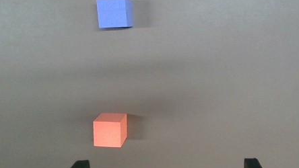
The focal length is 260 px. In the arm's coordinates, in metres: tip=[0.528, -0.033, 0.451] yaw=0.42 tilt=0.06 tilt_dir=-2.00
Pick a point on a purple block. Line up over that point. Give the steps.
Purple block: pixel (114, 13)
Going straight down, the gripper lands at: (187, 63)
Offset right in the picture: about -0.147 m
Offset up in the picture: about 0.115 m
Picture right, in the arm's axes = (cos(yaw), sin(yaw)) = (cos(0.42), sin(0.42)) = (0.913, 0.408)
Picture up, in the arm's axes = (-sin(yaw), cos(yaw)) = (-0.408, 0.913)
Move = offset right * picture right + offset up * picture up = -0.147 * (0.913, 0.408) + 0.115 * (-0.408, 0.913) = (-0.181, 0.045) m
New position = tip + move = (0.528, -0.033) + (-0.181, 0.045) = (0.347, 0.012) m
Distance to move = sqrt((-0.181)^2 + 0.045^2) = 0.187 m
Lined up already (within 0.02 m)? 0.187 >= 0.02, so no
